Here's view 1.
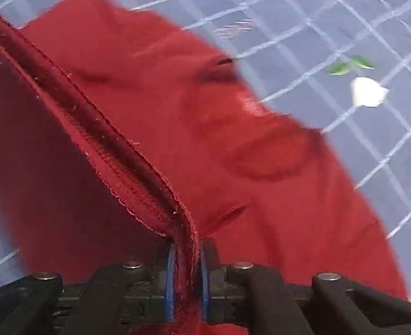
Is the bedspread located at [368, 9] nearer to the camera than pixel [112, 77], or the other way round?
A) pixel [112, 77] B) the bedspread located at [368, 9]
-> A
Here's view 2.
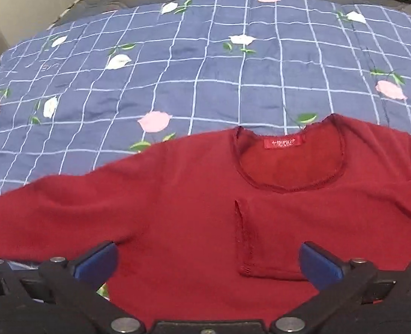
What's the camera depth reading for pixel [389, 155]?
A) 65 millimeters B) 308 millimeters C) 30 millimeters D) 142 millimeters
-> B
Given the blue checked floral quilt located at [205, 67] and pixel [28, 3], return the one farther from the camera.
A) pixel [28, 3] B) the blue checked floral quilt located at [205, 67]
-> A
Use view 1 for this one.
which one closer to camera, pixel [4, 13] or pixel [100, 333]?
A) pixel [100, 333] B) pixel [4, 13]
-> A
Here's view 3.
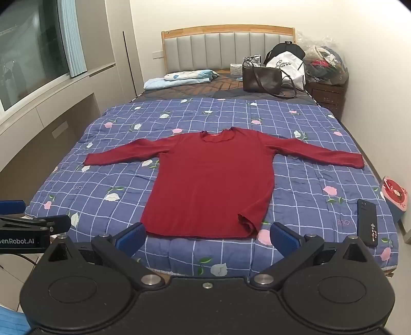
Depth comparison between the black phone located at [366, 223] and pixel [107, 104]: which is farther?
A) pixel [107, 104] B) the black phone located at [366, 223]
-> A
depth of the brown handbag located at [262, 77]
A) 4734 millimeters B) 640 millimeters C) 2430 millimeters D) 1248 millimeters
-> D
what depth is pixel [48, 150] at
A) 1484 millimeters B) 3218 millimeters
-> A
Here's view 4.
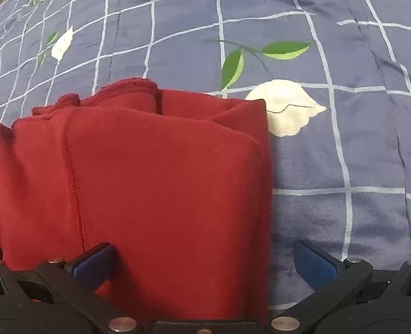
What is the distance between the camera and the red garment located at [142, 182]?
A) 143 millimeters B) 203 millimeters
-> A
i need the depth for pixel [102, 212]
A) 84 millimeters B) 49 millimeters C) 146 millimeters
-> C
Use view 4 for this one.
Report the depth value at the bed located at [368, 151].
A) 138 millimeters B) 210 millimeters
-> A
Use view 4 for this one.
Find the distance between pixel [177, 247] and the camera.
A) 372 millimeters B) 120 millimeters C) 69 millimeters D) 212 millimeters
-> B
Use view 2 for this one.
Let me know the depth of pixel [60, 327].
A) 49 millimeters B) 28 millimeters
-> A
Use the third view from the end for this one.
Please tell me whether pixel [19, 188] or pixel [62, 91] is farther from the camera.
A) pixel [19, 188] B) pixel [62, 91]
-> B
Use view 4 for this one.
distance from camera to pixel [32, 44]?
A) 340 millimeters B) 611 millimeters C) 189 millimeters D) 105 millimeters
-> A
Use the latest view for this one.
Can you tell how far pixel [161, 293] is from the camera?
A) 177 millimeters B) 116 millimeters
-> B
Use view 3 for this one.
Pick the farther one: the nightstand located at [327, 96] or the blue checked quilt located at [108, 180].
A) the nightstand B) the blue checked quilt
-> A
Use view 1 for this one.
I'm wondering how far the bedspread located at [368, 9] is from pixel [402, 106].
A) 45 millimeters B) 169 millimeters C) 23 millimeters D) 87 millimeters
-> B
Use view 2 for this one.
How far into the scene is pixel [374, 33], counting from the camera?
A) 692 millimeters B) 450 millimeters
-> B
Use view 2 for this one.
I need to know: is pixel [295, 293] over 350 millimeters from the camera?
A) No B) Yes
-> A
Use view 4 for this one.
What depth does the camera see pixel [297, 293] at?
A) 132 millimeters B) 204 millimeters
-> A
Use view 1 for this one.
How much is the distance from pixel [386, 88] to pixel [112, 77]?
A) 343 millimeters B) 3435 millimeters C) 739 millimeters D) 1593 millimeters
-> A
